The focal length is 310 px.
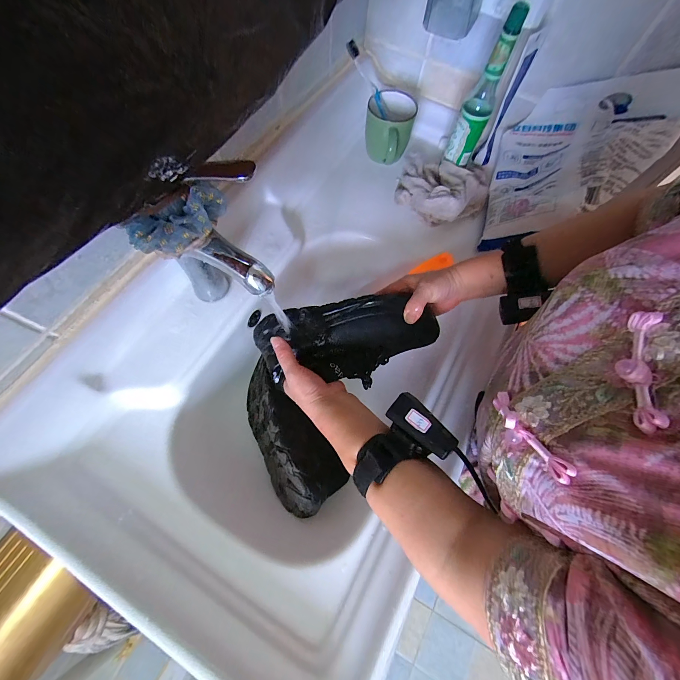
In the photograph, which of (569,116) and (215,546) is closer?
(215,546)

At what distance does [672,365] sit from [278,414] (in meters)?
0.39

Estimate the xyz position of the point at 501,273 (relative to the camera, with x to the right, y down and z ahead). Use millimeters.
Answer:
(201, -83, 384)

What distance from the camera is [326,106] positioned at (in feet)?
1.88

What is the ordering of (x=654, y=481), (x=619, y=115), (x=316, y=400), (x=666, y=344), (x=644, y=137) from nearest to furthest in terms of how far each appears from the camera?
(x=654, y=481), (x=666, y=344), (x=316, y=400), (x=644, y=137), (x=619, y=115)

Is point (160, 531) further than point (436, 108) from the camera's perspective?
No

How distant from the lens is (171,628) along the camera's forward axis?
0.976 ft

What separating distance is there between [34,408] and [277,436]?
274mm

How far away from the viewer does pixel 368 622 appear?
12.51 inches

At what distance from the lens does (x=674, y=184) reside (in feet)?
0.86

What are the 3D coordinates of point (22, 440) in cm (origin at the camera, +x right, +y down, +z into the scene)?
(-34.9, 11.0, 33.9)

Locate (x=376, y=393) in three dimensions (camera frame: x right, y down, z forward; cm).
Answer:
(6.4, 9.3, 53.7)

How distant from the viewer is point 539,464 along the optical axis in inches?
7.04

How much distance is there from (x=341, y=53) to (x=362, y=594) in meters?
0.81

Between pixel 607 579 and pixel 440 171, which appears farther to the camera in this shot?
pixel 440 171

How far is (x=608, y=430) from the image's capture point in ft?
0.53

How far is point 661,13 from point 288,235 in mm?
585

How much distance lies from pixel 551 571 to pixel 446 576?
8.3cm

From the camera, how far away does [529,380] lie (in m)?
0.22

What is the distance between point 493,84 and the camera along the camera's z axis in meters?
0.45

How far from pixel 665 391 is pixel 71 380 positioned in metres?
0.53

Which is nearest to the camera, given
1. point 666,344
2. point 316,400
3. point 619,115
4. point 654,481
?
point 654,481

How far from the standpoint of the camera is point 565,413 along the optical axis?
0.18m
